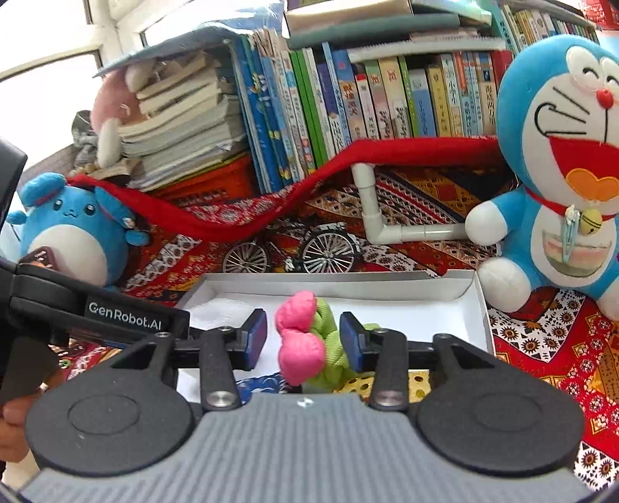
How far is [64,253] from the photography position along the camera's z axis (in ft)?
1.019

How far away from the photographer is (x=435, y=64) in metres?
0.282

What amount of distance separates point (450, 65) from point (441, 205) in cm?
18.4

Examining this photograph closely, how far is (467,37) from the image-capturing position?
9.28 inches

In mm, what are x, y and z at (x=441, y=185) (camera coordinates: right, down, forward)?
(170, -76, 330)

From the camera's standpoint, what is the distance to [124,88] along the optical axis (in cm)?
33.7

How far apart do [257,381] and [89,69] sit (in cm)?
76.3

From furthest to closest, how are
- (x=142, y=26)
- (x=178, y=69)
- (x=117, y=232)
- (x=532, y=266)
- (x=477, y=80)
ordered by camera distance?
(x=142, y=26) > (x=117, y=232) > (x=178, y=69) > (x=477, y=80) > (x=532, y=266)

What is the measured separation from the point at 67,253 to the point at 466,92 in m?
0.586

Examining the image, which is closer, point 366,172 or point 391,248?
point 366,172

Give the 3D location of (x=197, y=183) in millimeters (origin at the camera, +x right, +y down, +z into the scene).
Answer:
(-149, -86, 370)

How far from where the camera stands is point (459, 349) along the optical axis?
7.6 cm

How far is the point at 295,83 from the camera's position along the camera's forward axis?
0.310 meters

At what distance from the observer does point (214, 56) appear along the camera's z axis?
12.27 inches

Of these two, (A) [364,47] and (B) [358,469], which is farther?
(A) [364,47]

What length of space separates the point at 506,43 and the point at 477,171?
18.4 cm

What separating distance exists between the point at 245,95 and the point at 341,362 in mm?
315

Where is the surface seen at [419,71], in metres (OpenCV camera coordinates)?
(0.143, -0.220, 0.295)

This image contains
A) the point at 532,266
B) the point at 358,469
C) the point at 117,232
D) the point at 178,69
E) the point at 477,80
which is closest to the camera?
the point at 358,469

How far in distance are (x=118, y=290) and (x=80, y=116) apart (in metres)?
0.387

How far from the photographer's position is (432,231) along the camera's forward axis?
331mm

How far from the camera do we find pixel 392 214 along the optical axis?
36.6 centimetres

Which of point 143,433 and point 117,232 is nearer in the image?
point 143,433
